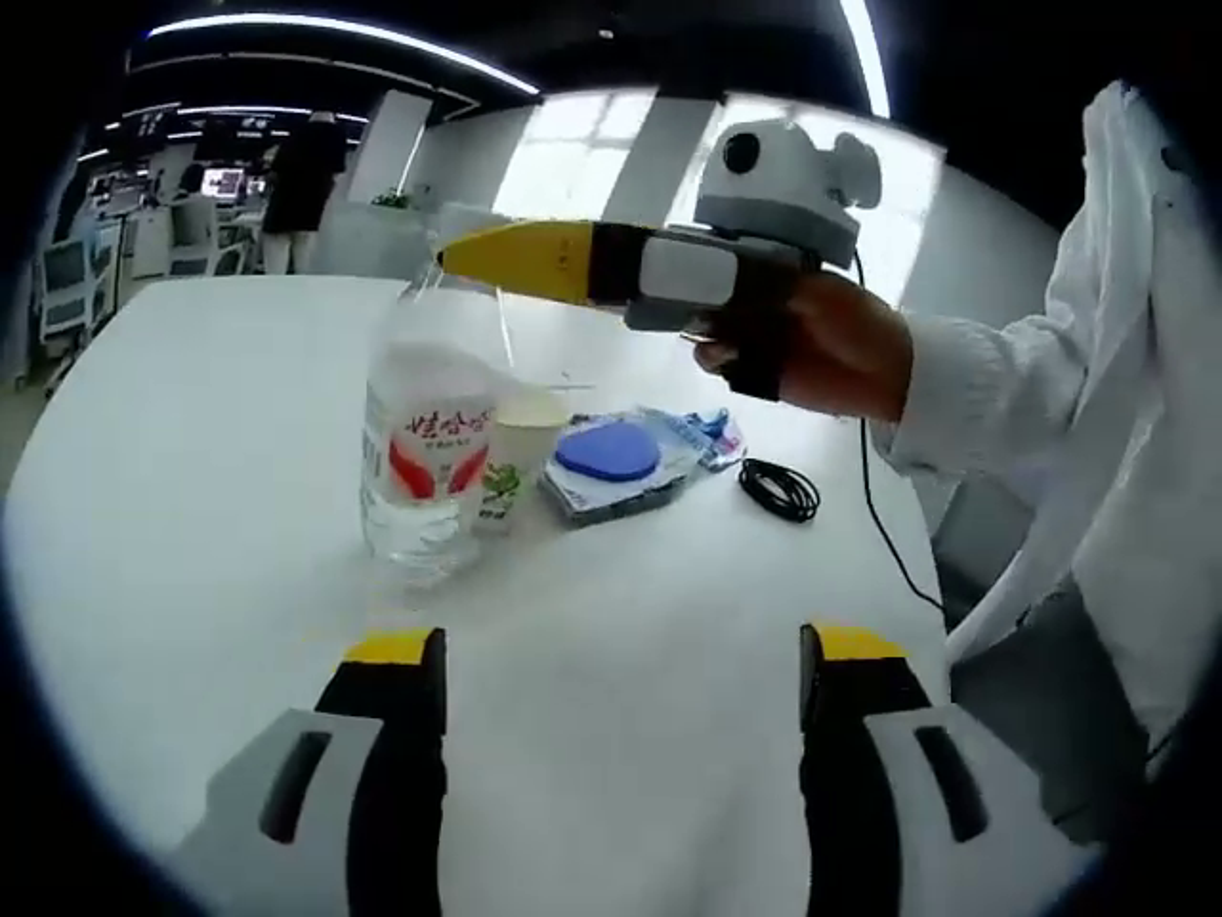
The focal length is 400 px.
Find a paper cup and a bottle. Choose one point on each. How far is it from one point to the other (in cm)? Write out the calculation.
Paper cup: at (527, 421), depth: about 20.5 cm
Bottle: at (430, 396), depth: about 12.9 cm
Offset across the image: about 1.9 cm
Depth offset = 20.5 - 12.9 = 7.6 cm
Straight-line distance = sqrt(offset across the image^2 + depth offset^2) = sqrt(1.9^2 + 7.6^2) = 7.8 cm
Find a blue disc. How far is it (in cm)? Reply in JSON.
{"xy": [617, 449], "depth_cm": 36.7}
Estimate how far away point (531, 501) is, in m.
0.28
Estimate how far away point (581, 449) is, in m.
0.35
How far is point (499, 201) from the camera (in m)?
3.73
